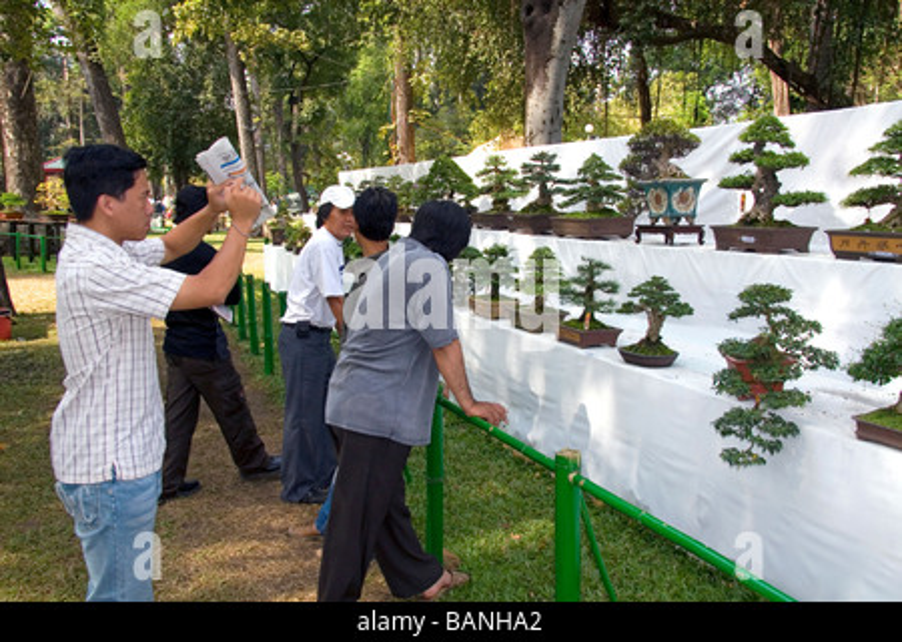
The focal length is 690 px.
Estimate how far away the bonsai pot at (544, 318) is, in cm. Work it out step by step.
Endpoints: (515, 305), (567, 314)
Real span: about 35.0 cm
Span in the image = sqrt((567 - 515)^2 + (314 - 305)^2) = 53 px
Depth = focal length * real span / span in the image = 690 * 35.0 / 53 = 455.7 cm
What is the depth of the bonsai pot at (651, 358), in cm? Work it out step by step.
Endpoints: (618, 352), (677, 357)
Real span: about 29.9 cm
Span in the image = sqrt((677 - 618)^2 + (357 - 352)^2) = 59 px
Depth = focal length * real span / span in the image = 690 * 29.9 / 59 = 349.7 cm
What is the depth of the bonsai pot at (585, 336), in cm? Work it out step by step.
Endpoints: (557, 335), (618, 338)
Real span: about 35.4 cm
Span in the image = sqrt((618 - 557)^2 + (338 - 335)^2) = 61 px
Depth = focal length * real span / span in the image = 690 * 35.4 / 61 = 400.4 cm
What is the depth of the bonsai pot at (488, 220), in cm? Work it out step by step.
Endpoints: (473, 220), (509, 220)
Real span: about 36.5 cm
Span in the image = 509 - 473 = 36 px
Depth = focal length * real span / span in the image = 690 * 36.5 / 36 = 699.6 cm
